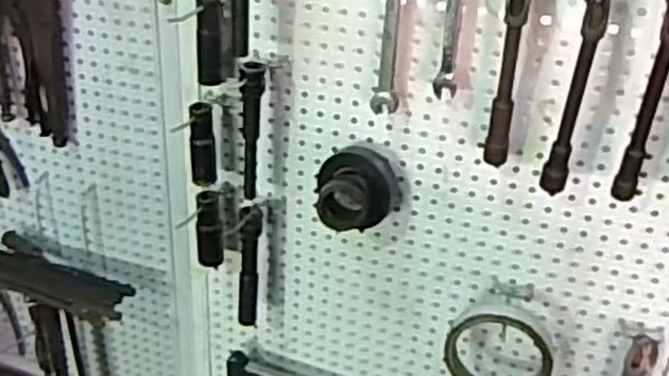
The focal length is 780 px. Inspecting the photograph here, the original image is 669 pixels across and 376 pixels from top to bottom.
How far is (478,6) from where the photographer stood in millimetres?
614

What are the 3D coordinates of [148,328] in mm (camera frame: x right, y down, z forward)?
(-225, 169, 920)

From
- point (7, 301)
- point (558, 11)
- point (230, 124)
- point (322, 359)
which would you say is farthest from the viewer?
point (7, 301)

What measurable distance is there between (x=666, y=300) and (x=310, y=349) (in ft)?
1.164

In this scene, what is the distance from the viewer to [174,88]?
2.453ft

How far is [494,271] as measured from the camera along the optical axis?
0.722 metres

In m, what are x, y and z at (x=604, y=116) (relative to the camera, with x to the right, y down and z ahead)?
(0.210, -0.056, 0.623)

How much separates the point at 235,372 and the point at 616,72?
0.492 m

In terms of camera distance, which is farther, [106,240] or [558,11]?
[106,240]

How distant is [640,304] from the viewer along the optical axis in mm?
692

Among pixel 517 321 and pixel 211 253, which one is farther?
pixel 211 253

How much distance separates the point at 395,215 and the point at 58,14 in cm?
37.7

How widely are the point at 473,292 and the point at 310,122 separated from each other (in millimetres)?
220

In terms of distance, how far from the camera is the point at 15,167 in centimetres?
85.9

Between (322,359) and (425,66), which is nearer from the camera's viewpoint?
(425,66)

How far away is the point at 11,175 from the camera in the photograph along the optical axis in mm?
866

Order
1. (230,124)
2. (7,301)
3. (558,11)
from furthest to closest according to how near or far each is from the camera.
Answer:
1. (7,301)
2. (230,124)
3. (558,11)

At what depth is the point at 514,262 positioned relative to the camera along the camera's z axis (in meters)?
0.711

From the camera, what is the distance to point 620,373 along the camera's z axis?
2.382 ft

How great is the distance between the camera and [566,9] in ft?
1.949

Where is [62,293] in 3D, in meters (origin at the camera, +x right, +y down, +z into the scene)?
(-0.294, 0.114, 0.816)

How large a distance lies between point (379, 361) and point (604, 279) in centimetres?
24.4

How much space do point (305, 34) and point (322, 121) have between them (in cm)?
8.1
